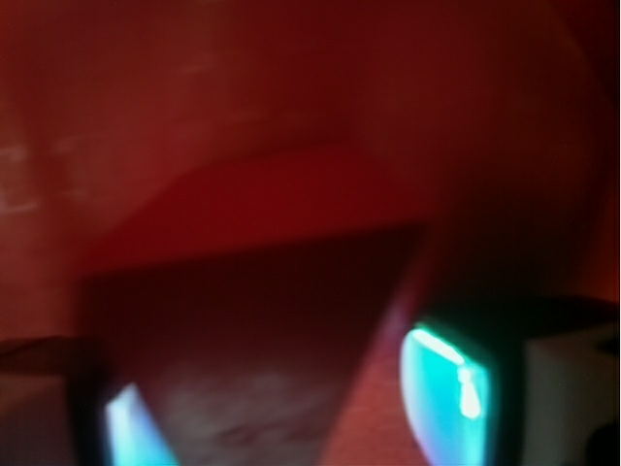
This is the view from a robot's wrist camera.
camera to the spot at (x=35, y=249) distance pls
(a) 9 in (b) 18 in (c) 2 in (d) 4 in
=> c
